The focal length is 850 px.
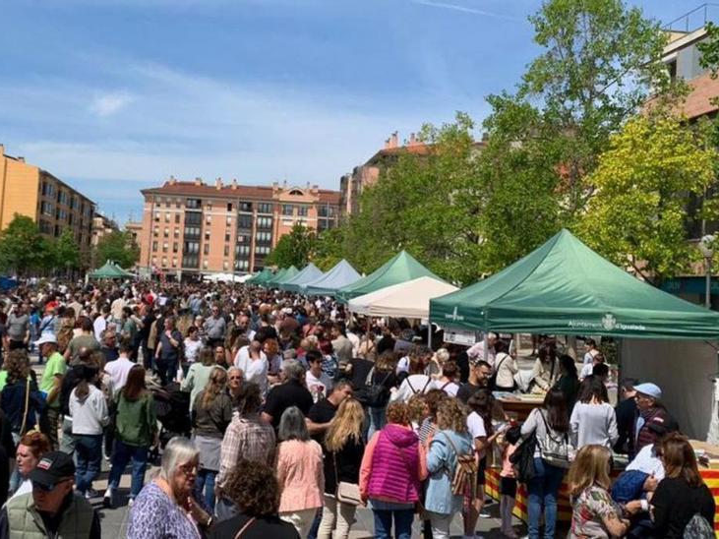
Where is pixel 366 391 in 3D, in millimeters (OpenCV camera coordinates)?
(68, 1369, 9547)

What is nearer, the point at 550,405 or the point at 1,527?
the point at 1,527

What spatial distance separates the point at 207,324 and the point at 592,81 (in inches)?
595

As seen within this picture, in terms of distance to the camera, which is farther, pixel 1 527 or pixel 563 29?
pixel 563 29

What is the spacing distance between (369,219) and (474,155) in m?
8.80

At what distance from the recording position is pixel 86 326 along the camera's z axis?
12605 mm

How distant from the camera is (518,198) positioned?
83.7ft

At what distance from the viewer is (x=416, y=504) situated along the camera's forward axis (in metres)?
6.38

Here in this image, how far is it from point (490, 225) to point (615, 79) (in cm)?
571

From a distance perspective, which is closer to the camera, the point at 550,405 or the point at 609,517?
the point at 609,517

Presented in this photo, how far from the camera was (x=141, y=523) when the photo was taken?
4.00m

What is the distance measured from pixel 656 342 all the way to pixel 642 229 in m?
11.9

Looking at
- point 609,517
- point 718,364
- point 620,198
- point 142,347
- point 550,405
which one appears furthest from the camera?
point 620,198

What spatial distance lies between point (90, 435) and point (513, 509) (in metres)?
4.12

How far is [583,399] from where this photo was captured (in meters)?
7.85

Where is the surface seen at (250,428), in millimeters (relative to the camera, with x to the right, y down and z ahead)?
(-849, 1236, 6543)

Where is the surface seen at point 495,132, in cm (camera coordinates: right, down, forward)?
(426, -436, 2764)

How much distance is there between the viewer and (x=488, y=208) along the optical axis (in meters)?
27.0

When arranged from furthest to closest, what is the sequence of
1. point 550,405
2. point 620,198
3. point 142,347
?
point 620,198 → point 142,347 → point 550,405

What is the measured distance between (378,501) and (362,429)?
0.79 m

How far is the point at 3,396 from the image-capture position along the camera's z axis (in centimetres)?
810

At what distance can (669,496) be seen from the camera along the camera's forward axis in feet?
18.2

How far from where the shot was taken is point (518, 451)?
7477 millimetres
